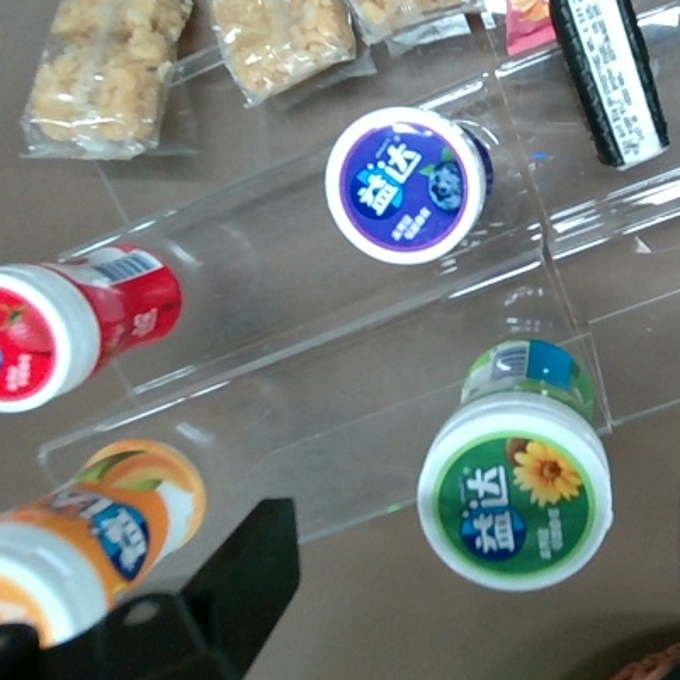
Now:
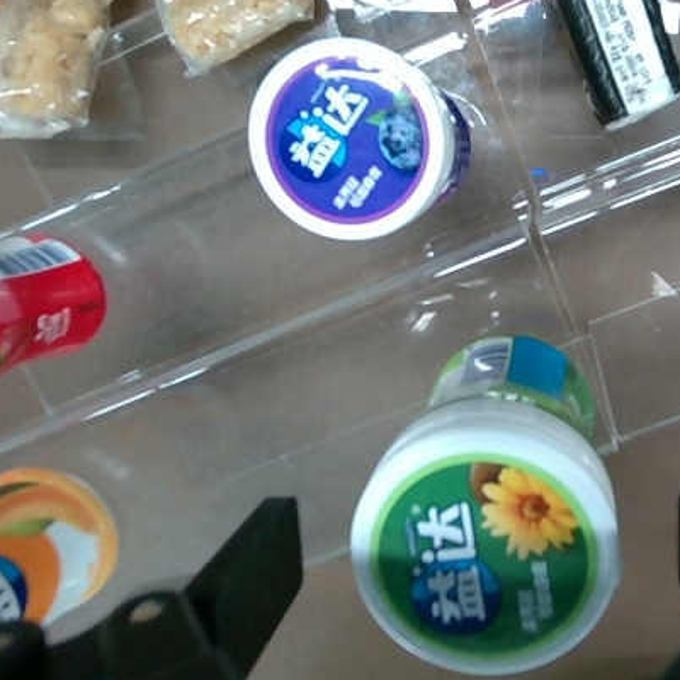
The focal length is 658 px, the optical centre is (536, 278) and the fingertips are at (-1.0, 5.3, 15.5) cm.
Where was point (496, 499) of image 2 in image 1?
[523, 463]
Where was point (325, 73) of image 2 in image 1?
[387, 134]
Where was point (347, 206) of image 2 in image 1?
[402, 238]
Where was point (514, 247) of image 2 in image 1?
[531, 268]
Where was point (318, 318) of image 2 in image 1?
[371, 323]
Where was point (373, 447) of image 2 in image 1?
[414, 421]
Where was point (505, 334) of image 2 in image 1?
[523, 338]
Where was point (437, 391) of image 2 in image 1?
[470, 383]
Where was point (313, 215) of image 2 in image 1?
[375, 244]
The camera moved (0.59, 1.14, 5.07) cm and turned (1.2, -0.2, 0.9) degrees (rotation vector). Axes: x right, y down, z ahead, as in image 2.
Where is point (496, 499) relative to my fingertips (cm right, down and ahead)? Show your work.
Match in image 1: (523, 463)
Lens distortion: small
Corrected for the turn = (523, 463) rotated by (-1.2, 0.2, -0.9) degrees = (528, 478)
Disparity in x = 528 - 496 = 32 px
Pixels from centre = 528 - 536 = -8 px
Depth = (focal length · move right - pixels from centre · move ahead) / disparity = (658 · 0.59 - (-8) · 5.07) / 32 = (388.22 - (-40.56)) / 32 = 428.78 / 32 = 13.4 cm
Right of the camera = (x - centre x) · depth / focal length = (496 - 536) · 13.4 / 658 = -0.8 cm
Down from the camera = (y - centre y) · depth / focal length = (499 - 278) · 13.4 / 658 = 4.5 cm
From the fingertips = (right, down, depth) - fingertips = (-0.8, 4.5, 13.4) - (-1.0, 5.3, 15.5) = (0.2, -0.8, -2.1) cm
Between the fingers? maybe
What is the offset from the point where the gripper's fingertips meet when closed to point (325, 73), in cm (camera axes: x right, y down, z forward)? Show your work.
Match in image 1: (387, 134)
Lens distortion: small
Corrected for the turn = (387, 134) rotated by (-1.2, 0.2, -0.9) degrees = (388, 151)
Disparity in y = 151 - 73 = 78 px
Pixels from centre = 151 - 278 = -127 px
Depth = (focal length · move down - pixels from centre · move ahead) / disparity = (658 · 1.14 - (-127) · 5.07) / 78 = (750.12 - (-643.89)) / 78 = 1394.01 / 78 = 17.9 cm
Right of the camera = (x - centre x) · depth / focal length = (325 - 536) · 17.9 / 658 = -5.7 cm
Down from the camera = (y - centre y) · depth / focal length = (73 - 278) · 17.9 / 658 = -5.6 cm
From the fingertips = (right, down, depth) - fingertips = (-5.7, -5.6, 17.9) - (-1.0, 5.3, 15.5) = (-4.7, -10.9, 2.4) cm
Between the fingers? no
